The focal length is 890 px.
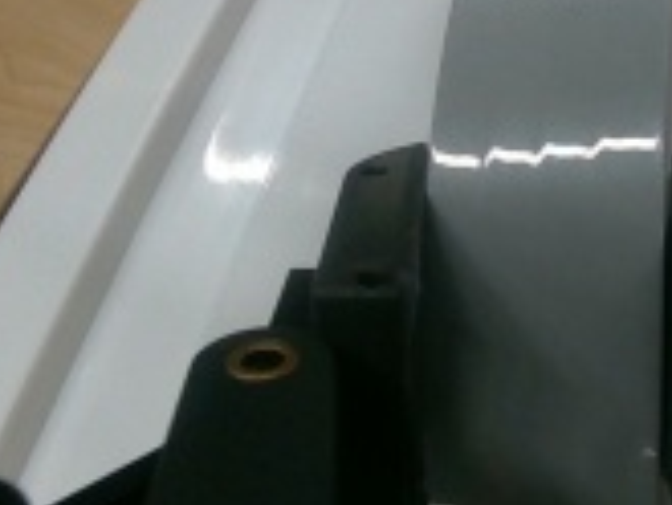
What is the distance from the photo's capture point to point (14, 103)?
380 mm

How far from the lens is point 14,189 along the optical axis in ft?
1.157

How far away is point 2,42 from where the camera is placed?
16.00 inches

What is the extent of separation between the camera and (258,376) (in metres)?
0.073

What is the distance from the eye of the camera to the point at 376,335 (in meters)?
0.076

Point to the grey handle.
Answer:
(584, 2)

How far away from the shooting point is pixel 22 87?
0.385m

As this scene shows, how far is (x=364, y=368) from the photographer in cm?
7.8
